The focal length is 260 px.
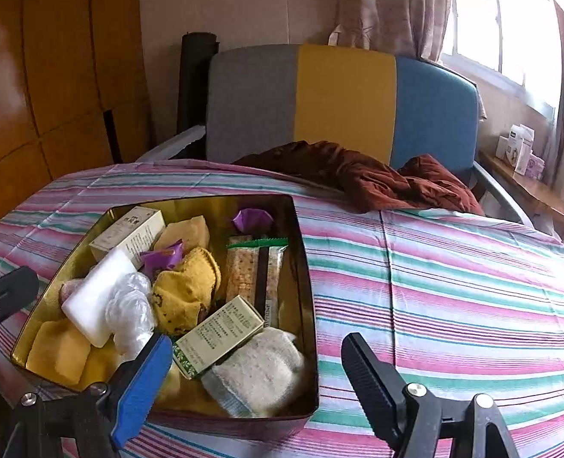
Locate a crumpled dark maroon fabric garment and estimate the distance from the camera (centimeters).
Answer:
[373, 178], 43.9 centimeters

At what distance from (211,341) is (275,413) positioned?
6.7 centimetres

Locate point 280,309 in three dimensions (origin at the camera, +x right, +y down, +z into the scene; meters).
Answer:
(0.000, 0.080, 0.254)

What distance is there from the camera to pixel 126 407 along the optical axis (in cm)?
5.6

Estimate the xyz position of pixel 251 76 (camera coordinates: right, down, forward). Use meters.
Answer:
(-0.106, -0.615, 0.927)

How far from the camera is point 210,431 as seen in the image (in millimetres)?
138

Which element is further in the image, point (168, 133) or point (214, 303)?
point (168, 133)

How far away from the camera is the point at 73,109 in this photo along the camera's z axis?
0.764 metres

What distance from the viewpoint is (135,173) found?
1.897 ft

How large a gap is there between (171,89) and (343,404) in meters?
1.559

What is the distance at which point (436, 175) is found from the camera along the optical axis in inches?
25.07

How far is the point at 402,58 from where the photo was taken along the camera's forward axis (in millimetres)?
796

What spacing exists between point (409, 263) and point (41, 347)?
441 millimetres

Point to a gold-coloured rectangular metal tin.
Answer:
(307, 306)

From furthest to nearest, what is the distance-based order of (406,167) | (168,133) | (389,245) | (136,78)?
(168,133), (136,78), (406,167), (389,245)

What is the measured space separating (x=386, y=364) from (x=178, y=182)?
0.521m

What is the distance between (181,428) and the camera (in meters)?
0.140

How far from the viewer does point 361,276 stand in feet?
0.990

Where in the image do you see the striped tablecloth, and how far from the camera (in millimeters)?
[455, 280], 307 millimeters

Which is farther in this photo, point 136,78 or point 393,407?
point 136,78
